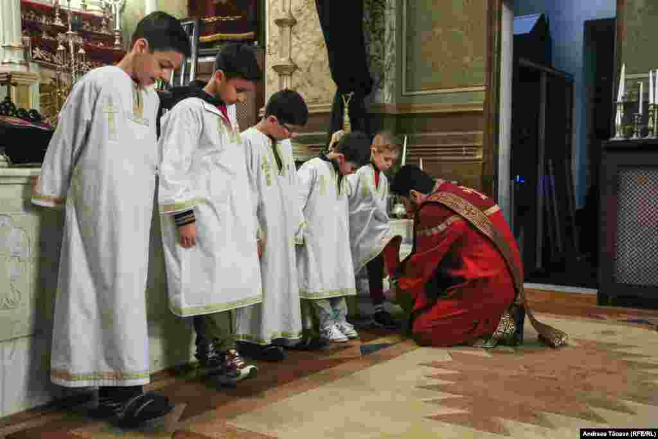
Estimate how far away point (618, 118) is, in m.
4.812
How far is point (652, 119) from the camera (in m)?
4.730
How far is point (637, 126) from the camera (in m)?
4.770
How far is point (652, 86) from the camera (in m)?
4.695
